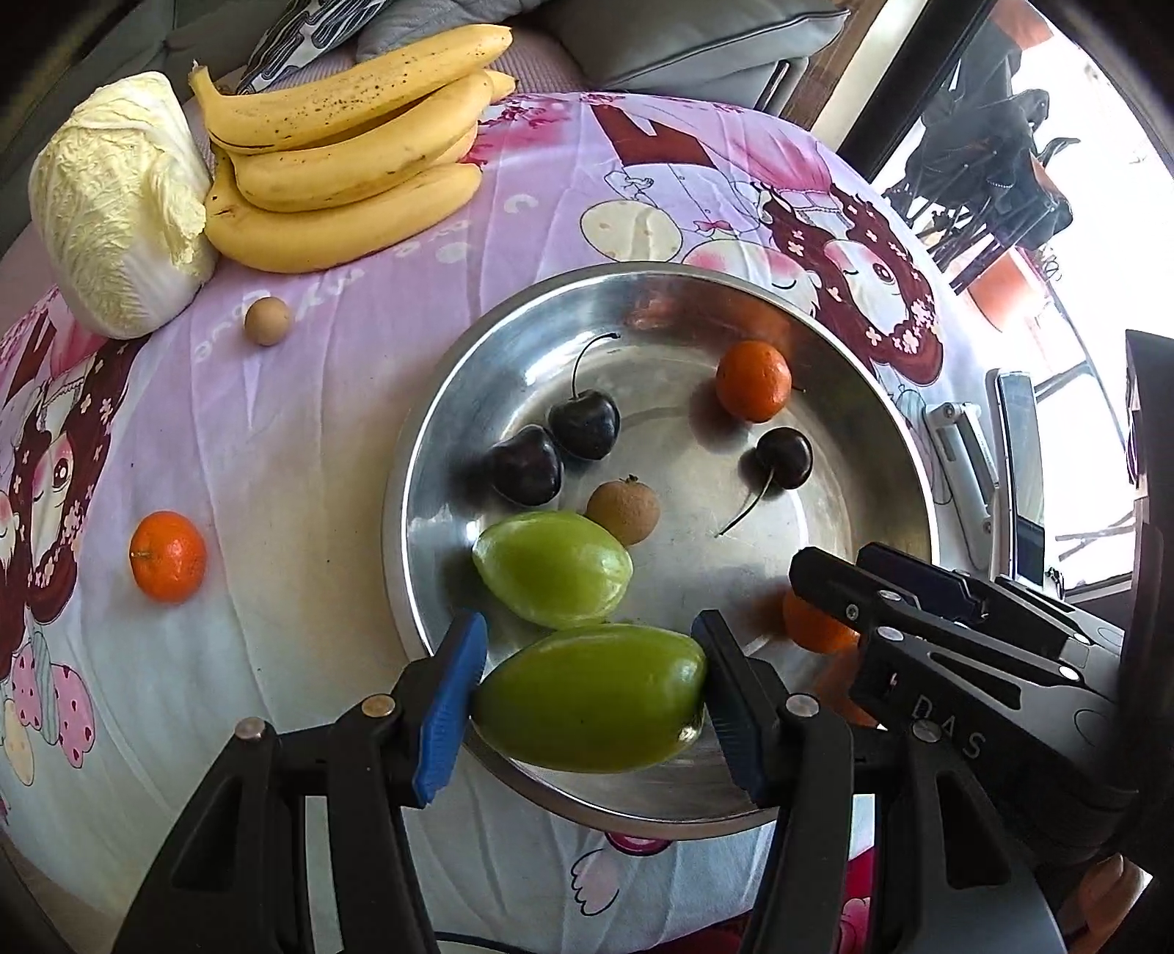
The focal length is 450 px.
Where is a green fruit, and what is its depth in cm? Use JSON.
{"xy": [605, 697], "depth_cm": 8.7}
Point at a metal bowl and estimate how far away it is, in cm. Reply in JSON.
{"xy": [674, 316], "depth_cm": 19.6}
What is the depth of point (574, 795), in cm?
12.1
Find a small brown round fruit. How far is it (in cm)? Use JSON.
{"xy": [625, 508], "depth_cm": 15.9}
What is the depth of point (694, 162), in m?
0.26
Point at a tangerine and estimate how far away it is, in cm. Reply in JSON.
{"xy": [752, 372], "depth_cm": 17.4}
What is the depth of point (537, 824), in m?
0.14
